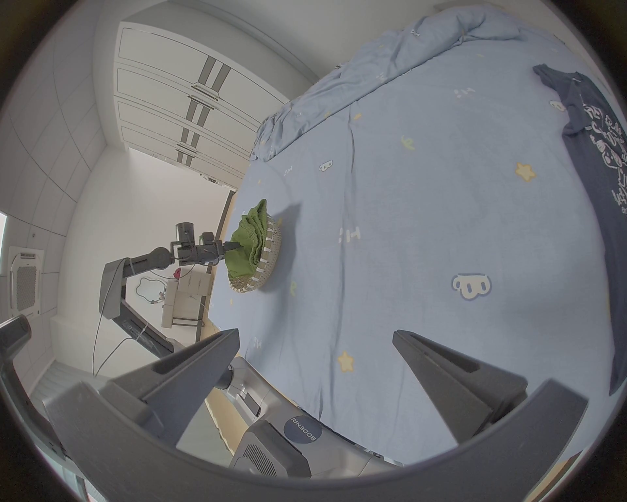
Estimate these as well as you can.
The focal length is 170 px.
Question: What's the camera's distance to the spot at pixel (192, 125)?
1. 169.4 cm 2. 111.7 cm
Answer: 2

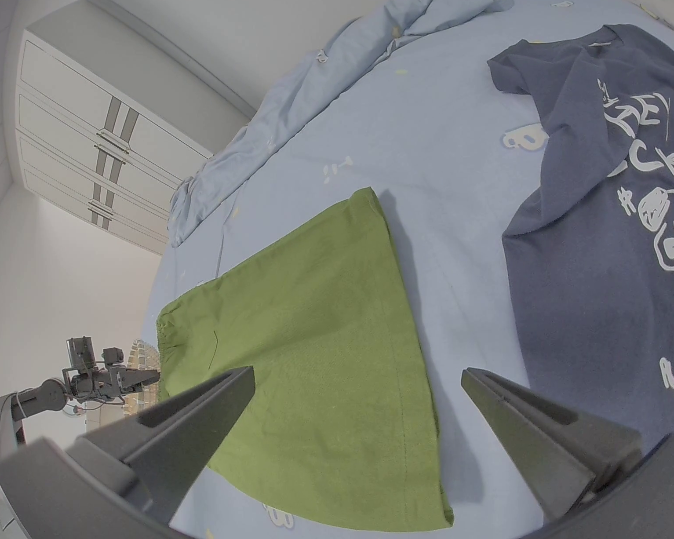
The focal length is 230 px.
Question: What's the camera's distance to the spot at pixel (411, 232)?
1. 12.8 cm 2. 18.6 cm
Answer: 2

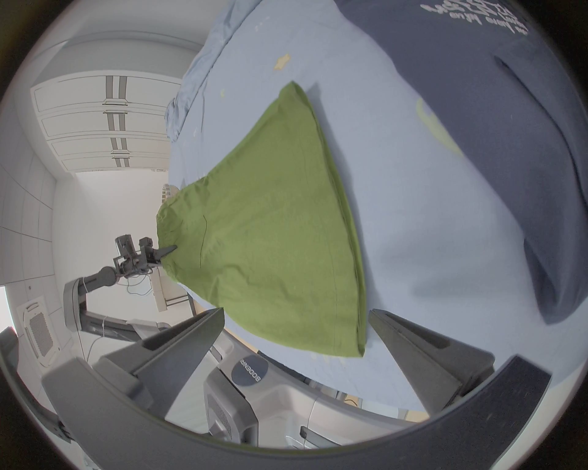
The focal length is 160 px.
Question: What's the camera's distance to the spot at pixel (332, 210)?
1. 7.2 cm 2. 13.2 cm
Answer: 2

